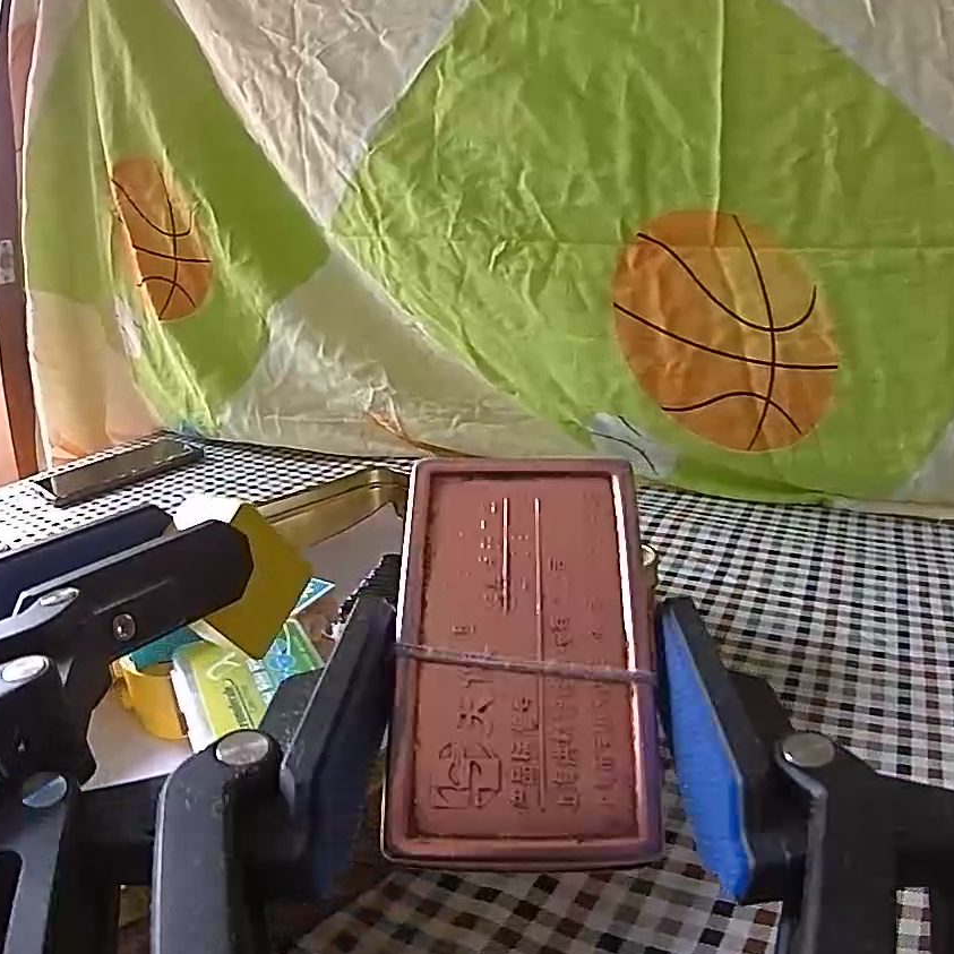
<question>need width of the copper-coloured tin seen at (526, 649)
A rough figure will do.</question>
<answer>4 cm or so.</answer>
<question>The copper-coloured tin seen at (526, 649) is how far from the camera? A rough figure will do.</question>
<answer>I'd say 11 cm.</answer>
